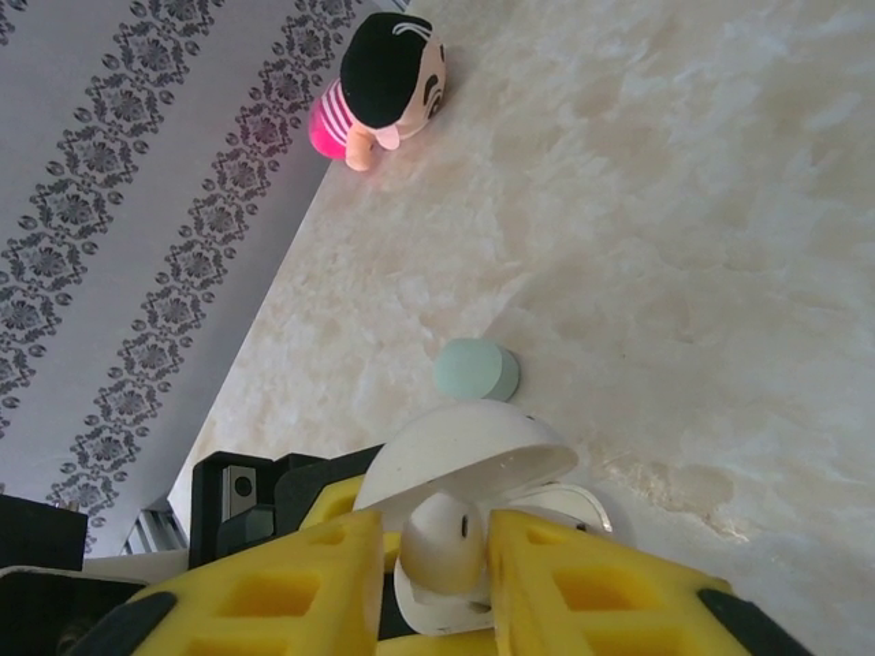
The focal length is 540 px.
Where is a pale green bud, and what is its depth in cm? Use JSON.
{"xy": [476, 369], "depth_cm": 34.1}
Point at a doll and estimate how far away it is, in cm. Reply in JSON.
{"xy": [390, 82], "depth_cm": 47.1}
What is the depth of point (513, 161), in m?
0.424
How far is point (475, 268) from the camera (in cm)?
41.1
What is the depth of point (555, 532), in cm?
8.1
